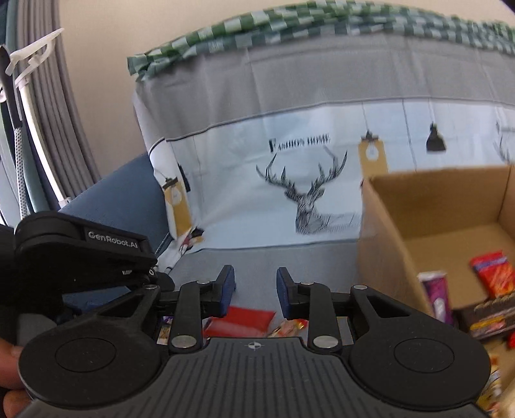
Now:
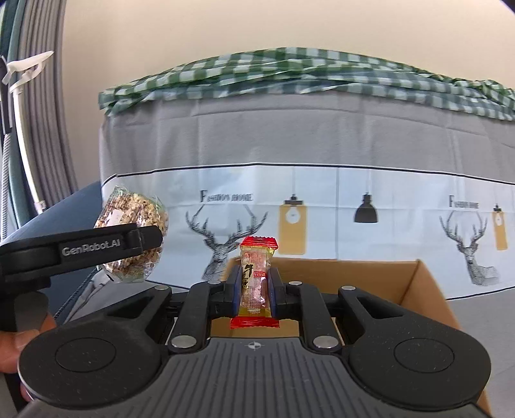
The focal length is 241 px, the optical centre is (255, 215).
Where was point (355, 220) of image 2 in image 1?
[427, 151]
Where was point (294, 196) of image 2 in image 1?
[369, 132]
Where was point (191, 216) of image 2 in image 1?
[264, 169]
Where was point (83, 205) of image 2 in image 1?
[129, 178]
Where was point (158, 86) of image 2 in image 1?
[200, 39]
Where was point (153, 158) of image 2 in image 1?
[205, 114]
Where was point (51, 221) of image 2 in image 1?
[93, 198]
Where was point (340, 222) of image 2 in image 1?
[416, 154]
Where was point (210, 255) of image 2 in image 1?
[295, 207]
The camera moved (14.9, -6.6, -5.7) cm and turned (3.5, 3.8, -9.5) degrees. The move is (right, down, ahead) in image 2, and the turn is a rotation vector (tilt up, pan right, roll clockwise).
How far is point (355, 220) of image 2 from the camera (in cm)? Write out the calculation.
Same point in image 1: (427, 151)
Lens distortion: too large to triangulate
Depth ~ 50.9 cm
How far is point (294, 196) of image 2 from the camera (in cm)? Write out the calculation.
Same point in image 1: (369, 132)
Lens distortion: too large to triangulate
Depth ~ 53.1 cm
